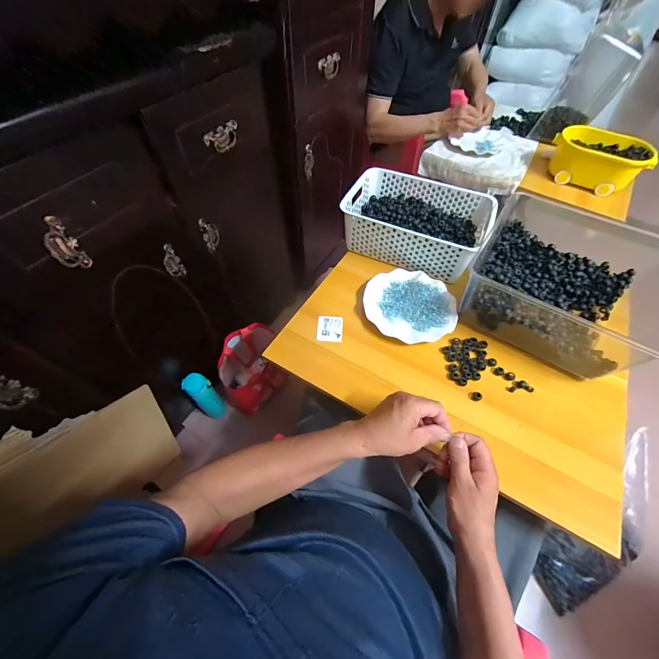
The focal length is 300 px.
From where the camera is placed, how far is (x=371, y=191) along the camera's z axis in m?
0.759

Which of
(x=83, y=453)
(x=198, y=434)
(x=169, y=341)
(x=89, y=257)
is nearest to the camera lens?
(x=89, y=257)

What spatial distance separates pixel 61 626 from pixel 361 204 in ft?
2.594

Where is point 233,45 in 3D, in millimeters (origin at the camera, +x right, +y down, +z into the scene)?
(-174, -517, 545)

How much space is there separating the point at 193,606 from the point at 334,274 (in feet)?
1.908

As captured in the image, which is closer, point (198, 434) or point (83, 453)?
point (83, 453)

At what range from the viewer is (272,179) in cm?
80.5

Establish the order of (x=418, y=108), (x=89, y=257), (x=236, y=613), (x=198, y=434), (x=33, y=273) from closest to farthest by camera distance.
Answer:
(x=236, y=613)
(x=33, y=273)
(x=89, y=257)
(x=198, y=434)
(x=418, y=108)

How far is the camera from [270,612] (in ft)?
0.757

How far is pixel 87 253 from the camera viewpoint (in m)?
0.487

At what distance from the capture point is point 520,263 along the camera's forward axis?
648 mm

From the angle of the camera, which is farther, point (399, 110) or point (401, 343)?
point (399, 110)

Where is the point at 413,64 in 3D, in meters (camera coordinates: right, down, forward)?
(0.281, -0.884, 1.000)

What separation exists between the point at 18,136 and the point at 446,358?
0.705 meters

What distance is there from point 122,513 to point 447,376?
0.492m

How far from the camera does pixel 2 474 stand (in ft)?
1.563

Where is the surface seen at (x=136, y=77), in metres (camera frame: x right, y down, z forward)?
(-0.290, -0.380, 0.452)

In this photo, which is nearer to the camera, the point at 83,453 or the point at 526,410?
the point at 526,410

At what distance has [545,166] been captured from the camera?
96.6cm

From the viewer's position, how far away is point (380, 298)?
0.625 m

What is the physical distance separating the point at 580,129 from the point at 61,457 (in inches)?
58.95

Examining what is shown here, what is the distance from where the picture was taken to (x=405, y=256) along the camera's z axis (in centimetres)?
65.6

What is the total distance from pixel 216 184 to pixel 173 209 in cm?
12.9
